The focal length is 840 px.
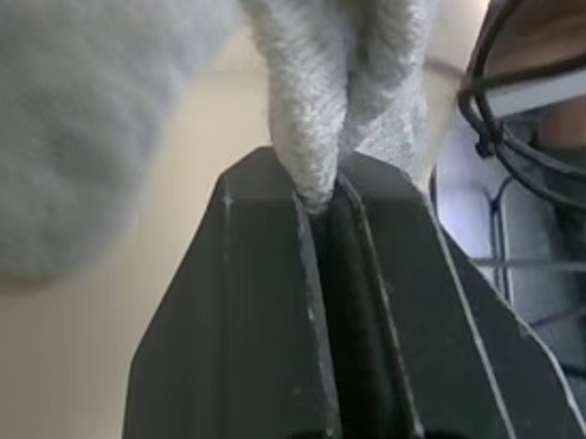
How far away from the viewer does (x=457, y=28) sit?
13.48 inches

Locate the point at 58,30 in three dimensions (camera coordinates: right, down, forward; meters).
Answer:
(-0.049, -0.039, 0.167)

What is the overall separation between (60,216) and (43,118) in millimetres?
20

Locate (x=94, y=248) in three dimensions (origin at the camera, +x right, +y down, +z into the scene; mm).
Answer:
(-40, 6, 168)

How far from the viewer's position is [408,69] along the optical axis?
0.08 meters

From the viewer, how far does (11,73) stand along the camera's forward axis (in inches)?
6.11

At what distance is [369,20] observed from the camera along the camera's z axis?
0.07 metres

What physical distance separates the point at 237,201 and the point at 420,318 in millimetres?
18

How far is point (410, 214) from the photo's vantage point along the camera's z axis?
0.07 metres

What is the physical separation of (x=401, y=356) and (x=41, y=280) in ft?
0.35

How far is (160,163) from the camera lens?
0.615 ft

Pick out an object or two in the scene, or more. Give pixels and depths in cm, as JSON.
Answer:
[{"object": "cuff", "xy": [322, 50], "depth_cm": 7.2}]

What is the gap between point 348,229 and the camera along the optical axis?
0.07 metres

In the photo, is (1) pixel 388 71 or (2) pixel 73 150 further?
(2) pixel 73 150

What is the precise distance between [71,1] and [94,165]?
3.5 cm

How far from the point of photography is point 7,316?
15.0cm

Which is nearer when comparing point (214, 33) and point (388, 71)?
point (388, 71)
